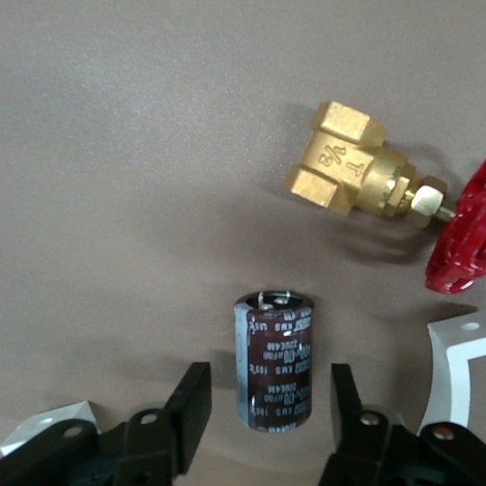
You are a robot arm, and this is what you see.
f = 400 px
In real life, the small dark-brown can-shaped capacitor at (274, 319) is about 5.2 centimeters long.
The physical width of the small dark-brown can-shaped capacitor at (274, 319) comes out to 2.7 centimeters.
